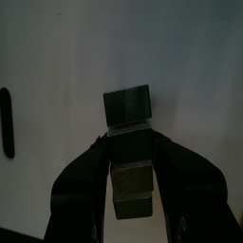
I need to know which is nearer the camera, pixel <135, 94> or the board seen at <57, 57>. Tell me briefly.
Going with pixel <135, 94>.
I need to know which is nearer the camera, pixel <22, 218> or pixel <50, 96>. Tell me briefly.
Going with pixel <50, 96>.
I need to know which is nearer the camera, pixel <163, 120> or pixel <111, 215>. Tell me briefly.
Going with pixel <163, 120>.
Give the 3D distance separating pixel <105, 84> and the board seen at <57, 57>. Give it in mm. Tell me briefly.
Around 71 millimeters.
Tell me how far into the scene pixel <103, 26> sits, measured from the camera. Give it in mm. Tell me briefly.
It's 176 millimeters away.
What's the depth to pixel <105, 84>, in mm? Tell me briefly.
Pixel <105, 84> sits about 185 millimeters away.
